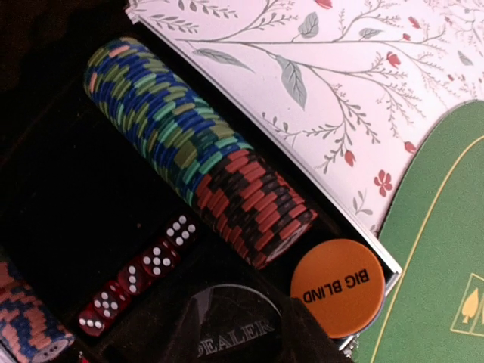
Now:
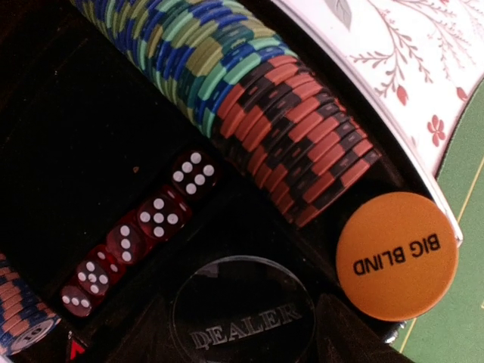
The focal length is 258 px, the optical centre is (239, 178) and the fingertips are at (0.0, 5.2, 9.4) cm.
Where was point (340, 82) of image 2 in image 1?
[284, 162]
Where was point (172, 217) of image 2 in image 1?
[166, 260]
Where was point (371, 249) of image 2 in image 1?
[316, 283]
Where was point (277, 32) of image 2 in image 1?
[238, 128]
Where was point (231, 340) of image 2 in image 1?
[220, 350]
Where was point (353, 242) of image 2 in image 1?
[303, 278]
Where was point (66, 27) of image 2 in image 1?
[83, 113]
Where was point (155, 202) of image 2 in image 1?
[154, 250]
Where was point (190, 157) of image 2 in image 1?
[179, 219]
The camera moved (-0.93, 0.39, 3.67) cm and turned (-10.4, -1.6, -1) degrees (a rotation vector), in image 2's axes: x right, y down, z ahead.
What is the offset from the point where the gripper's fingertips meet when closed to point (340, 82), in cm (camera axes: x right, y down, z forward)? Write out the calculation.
In image 1: (284, 162)
Lens distortion: too large to triangulate
Depth by eye: about 7.7 cm
Right of the camera: about 3.3 cm
Down from the camera: about -3.2 cm
From the fingertips = (right, down, depth) - fingertips = (3.3, -3.2, 7.7) - (0.0, 5.2, 9.4) = (3.3, -8.4, -1.7) cm
Between the fingers? no
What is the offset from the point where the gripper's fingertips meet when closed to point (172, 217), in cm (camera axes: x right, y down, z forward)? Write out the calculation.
In image 1: (166, 260)
Lens distortion: small
With the camera's turn undone = (166, 260) rotated by (10.4, 1.6, 1) degrees = (175, 209)
Parallax in y = 209 - 217 = -8 px, too small to triangulate
Depth by eye: about 8.4 cm
Right of the camera = (x - centre x) * depth / focal length = (172 - 239) * 8.4 / 258 = -2.2 cm
Down from the camera = (y - centre y) * depth / focal length = (217 - 178) * 8.4 / 258 = 1.3 cm
From the fingertips = (right, down, depth) - fingertips = (-2.2, 1.3, 8.4) - (0.0, 5.2, 9.4) = (-2.2, -3.9, -1.0) cm
Between the fingers? no
